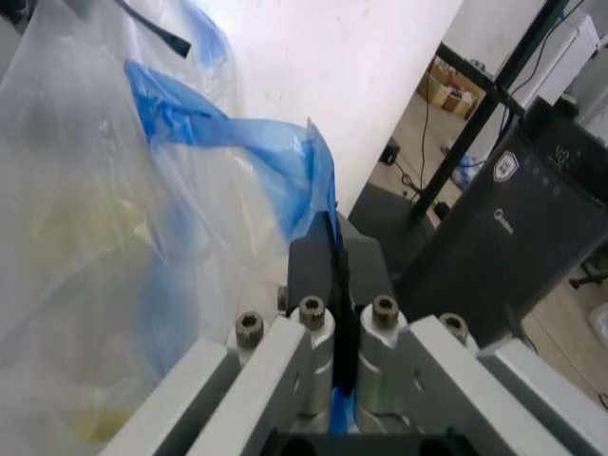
Input: How far is the surface at column 332, row 99 to the surface at column 301, row 326? Tell me briefly.
Output: Looks like 0.388 metres.
Input: Range to the surface at column 484, row 427? Tell me briefly.
Output: That's 0.057 metres.
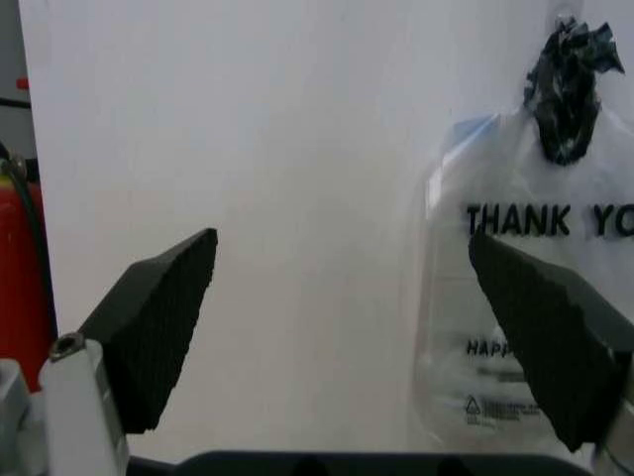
Input: How far is the surface at column 521, row 190 to the bag at column 465, row 298? Tell me briefly.
Output: Looks like 0.131 metres.
Input: Range to the bag at column 465, row 298? Tell me briefly.
Output: That's 0.454 metres.
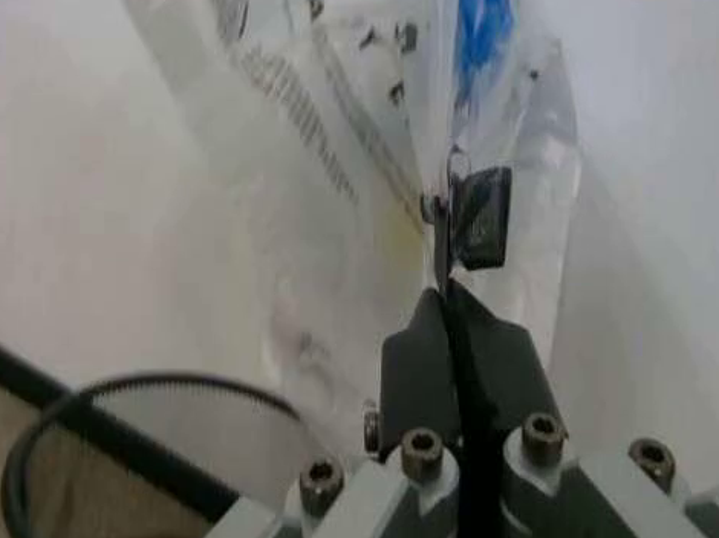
Input: How far is the surface at column 29, row 323 to the surface at column 156, row 315? Tell me briefly.
Output: Looks like 0.262 metres.
Input: Range to the surface at column 29, row 323? Tell me briefly.
Output: That's 0.837 metres.
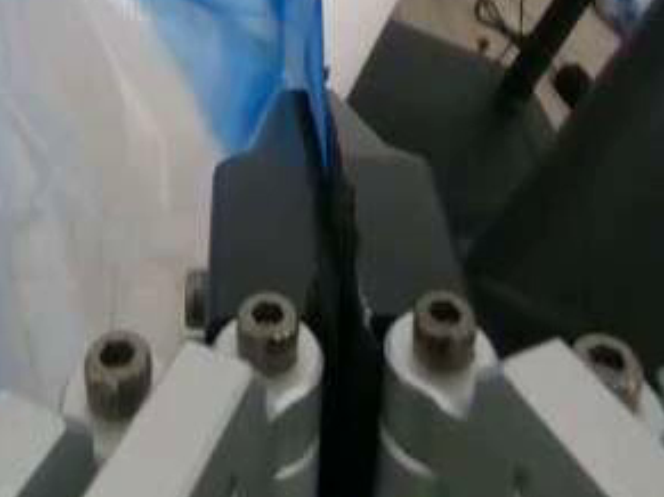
Input: How far is the surface at column 233, row 336 to the surface at column 580, row 174? Tell me briefly.
Output: Looks like 0.613 metres.
Input: Range to the surface at column 281, row 393? Tell me briefly.
Output: That's 0.087 metres.
